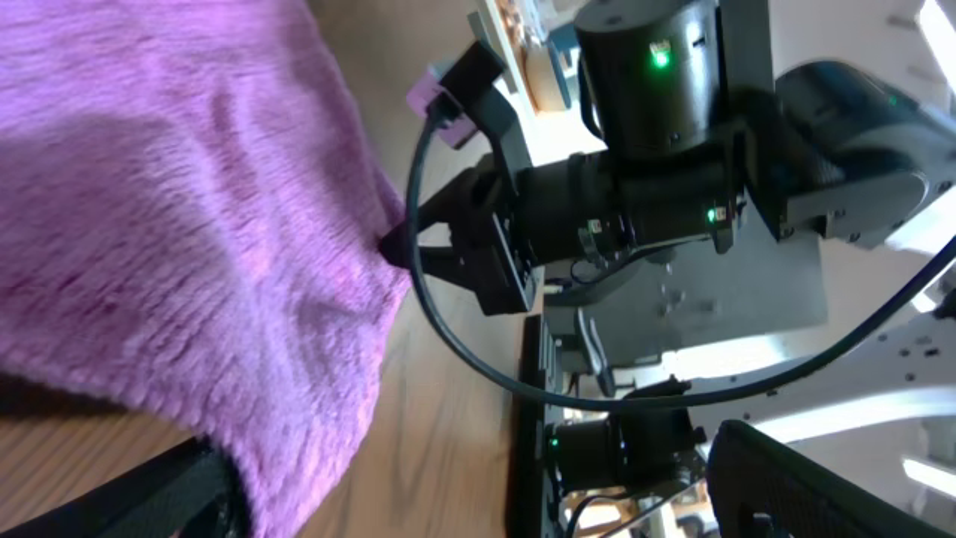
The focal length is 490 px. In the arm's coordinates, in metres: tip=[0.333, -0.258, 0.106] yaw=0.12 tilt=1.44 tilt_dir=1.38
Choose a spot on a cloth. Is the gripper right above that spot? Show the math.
Cloth: at (203, 290)
Going straight down, the gripper lands at: (78, 517)
Offset right in the picture ≈ -0.014 m (as if seen from straight overhead; perspective puts the point's pixel right of the landing spot)
Offset up in the picture ≈ 0.061 m
Picture right, in the arm's axes = (cos(yaw), sin(yaw)) = (cos(0.12), sin(0.12)) = (0.993, 0.120)
Picture up, in the arm's axes = (-sin(yaw), cos(yaw)) = (-0.120, 0.993)
Move = offset right · picture right + offset up · picture up = -0.014 · (0.993, 0.120) + 0.061 · (-0.120, 0.993) = (-0.021, 0.059) m
Target = tip + move = (0.333, -0.258) + (-0.021, 0.059) = (0.312, -0.199) m
Length of the move = √((-0.021)² + 0.059²) = 0.063 m
Lined up (within 0.02 m)? 0.063 ≥ 0.02, so no
